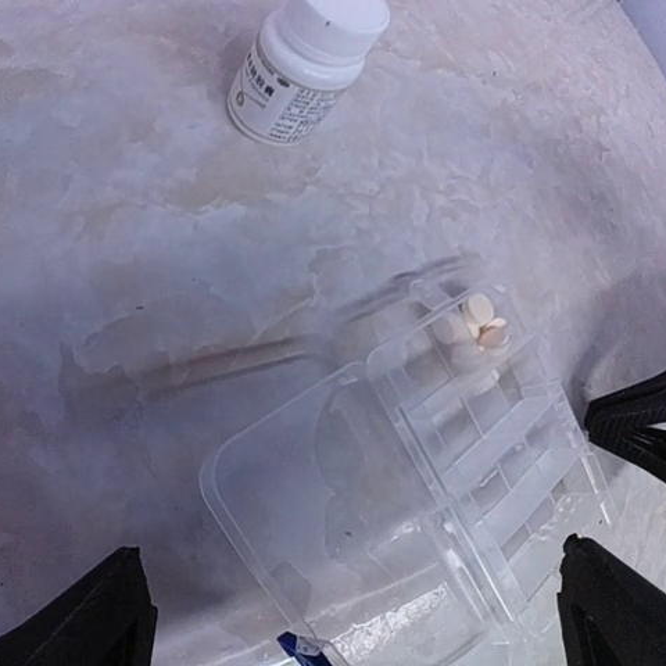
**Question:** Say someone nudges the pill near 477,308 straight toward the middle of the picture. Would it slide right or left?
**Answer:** left

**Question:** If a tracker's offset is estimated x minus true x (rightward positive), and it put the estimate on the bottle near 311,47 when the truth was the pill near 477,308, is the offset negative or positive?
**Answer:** negative

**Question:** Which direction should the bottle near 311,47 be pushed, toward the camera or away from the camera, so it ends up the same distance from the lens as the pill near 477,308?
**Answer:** away from the camera

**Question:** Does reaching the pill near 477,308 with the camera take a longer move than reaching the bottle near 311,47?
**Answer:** yes

